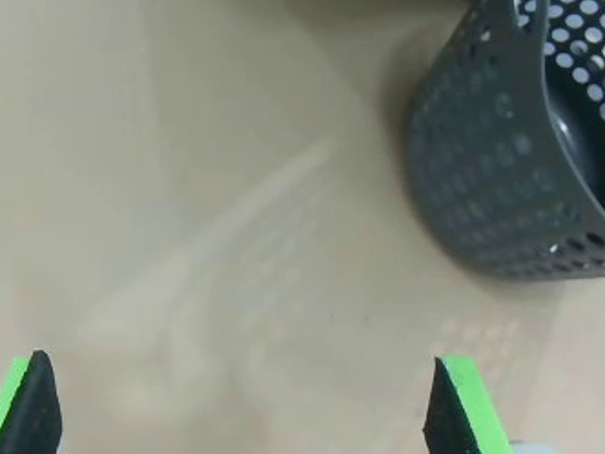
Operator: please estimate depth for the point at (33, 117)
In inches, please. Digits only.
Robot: 17.2
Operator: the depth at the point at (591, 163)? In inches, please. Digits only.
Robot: 22.1
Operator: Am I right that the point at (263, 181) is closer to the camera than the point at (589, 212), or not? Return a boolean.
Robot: False
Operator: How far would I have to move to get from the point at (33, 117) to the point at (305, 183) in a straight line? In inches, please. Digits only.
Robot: 8.1
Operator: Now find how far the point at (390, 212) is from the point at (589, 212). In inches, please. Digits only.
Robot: 7.8
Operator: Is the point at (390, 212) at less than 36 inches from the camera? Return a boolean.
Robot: True
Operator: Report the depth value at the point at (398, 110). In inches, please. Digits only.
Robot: 20.7
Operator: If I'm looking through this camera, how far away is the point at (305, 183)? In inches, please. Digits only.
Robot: 19.2
